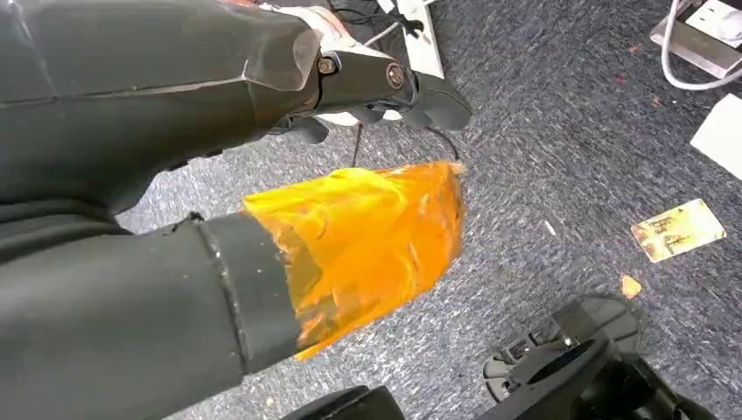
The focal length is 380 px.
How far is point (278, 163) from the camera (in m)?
0.882
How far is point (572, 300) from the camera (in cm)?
51.4
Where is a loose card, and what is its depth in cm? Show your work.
Pixel: (678, 230)
Opposite edges: (669, 209), (686, 251)
Apparent size = √((686 − 669)² + (251 − 209)²) = 45 px
Physical size ≈ 5.4 cm
Distance = focal length × physical size ÷ apparent size = 380 × 5.4 ÷ 45 = 45.6 cm
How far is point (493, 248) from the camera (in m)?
0.584
